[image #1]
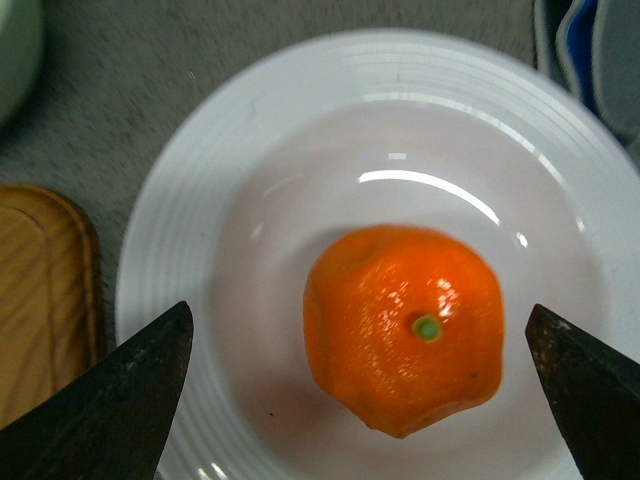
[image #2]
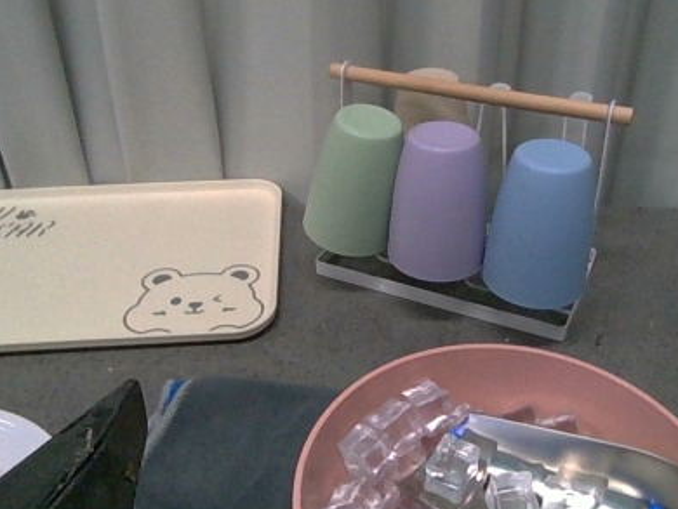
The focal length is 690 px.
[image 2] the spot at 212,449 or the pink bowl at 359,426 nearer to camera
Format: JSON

{"result": "pink bowl at 359,426"}

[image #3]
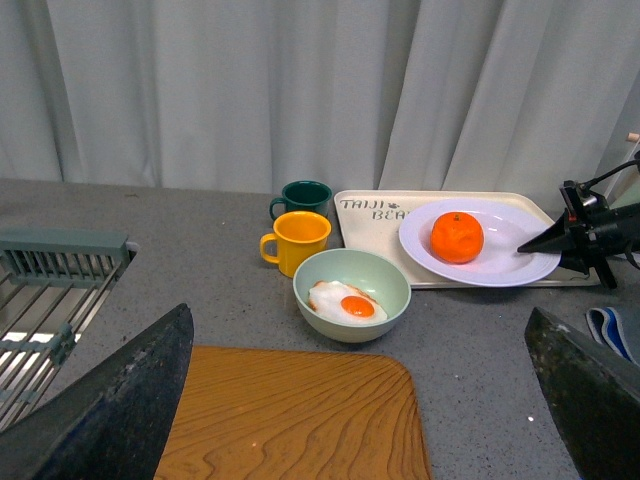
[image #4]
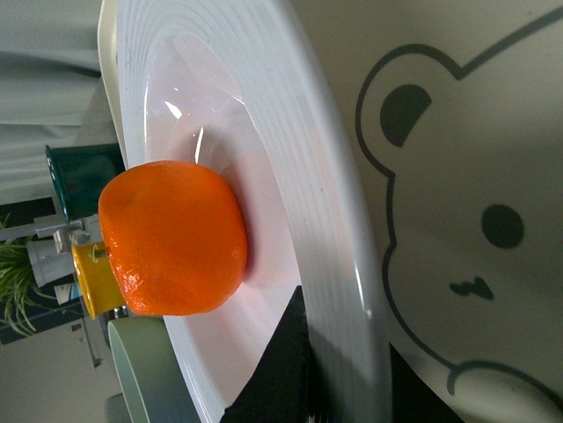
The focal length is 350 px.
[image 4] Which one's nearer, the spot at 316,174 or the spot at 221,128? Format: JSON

{"result": "spot at 316,174"}

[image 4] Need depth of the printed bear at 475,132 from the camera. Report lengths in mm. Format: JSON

{"result_mm": 79}

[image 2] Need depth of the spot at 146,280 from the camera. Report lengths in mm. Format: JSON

{"result_mm": 637}

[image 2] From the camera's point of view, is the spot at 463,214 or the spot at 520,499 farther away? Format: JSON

{"result": "spot at 463,214"}

